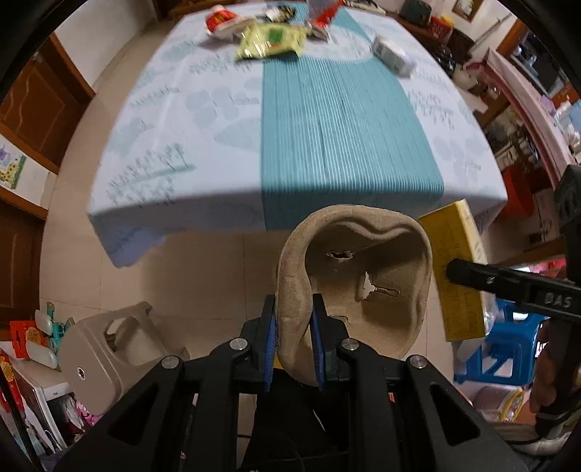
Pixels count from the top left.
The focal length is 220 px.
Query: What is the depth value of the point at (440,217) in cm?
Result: 14.7
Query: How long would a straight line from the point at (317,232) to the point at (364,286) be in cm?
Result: 6.9
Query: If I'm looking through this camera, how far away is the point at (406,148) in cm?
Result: 23.8
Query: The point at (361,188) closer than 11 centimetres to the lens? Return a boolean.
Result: false
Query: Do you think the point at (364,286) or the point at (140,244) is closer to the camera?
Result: point at (364,286)
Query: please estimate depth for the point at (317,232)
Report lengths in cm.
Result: 9.6
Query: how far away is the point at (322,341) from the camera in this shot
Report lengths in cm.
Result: 8.0
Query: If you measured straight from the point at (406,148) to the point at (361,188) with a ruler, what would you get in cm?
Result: 9.7
